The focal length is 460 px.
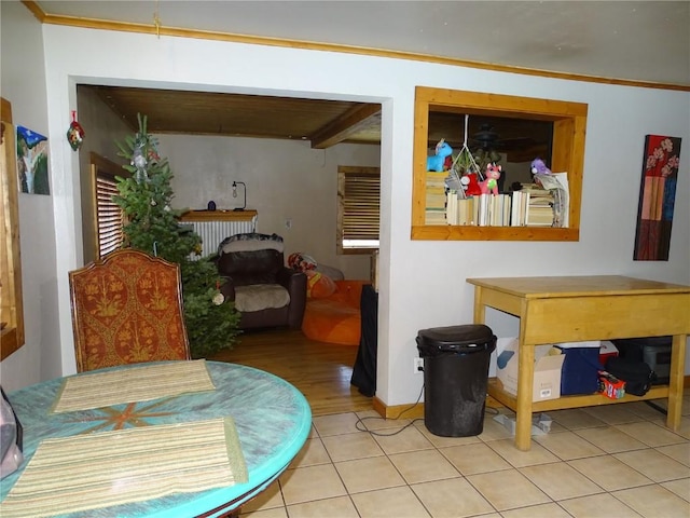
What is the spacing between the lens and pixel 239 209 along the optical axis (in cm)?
633

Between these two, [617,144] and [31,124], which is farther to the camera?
[617,144]

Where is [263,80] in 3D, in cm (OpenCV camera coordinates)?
(-47, -103, 265)

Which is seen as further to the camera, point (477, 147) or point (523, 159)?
point (523, 159)

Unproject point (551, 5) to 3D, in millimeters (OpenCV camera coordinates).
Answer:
(969, -1187, 2164)

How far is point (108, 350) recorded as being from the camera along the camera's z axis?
7.09 feet

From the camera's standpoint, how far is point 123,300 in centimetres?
221

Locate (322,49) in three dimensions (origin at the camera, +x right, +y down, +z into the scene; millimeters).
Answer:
(-130, -1236, 2717)

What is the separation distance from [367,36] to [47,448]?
2.38 meters

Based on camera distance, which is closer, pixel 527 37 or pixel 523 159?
pixel 527 37

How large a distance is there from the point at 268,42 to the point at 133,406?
6.80 feet

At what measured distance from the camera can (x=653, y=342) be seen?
316 centimetres

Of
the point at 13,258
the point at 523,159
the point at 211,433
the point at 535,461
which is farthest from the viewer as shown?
the point at 523,159

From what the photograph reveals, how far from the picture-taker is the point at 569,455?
2613 mm

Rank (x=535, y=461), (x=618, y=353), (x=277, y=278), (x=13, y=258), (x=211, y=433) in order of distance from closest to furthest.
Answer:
(x=211, y=433) < (x=13, y=258) < (x=535, y=461) < (x=618, y=353) < (x=277, y=278)

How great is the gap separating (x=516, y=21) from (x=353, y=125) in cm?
249

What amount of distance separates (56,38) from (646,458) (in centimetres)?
389

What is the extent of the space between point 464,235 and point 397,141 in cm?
77

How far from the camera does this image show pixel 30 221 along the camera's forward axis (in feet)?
6.91

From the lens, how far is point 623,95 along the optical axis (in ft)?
11.0

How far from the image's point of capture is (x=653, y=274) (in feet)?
11.9

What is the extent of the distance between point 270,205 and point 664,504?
542cm

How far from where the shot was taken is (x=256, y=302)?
5055 mm
